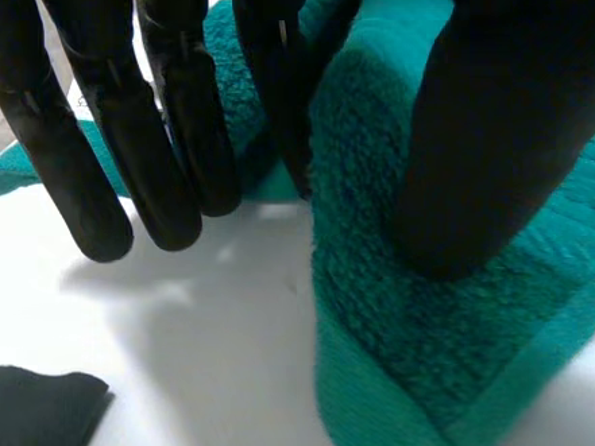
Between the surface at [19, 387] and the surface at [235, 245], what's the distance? My estimate is 80 mm.
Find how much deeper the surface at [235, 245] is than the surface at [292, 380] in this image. by 53 mm
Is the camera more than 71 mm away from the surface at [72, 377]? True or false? True.
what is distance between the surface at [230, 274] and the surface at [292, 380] About 53 mm apart.
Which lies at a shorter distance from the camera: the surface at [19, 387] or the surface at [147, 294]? The nearer one is the surface at [19, 387].
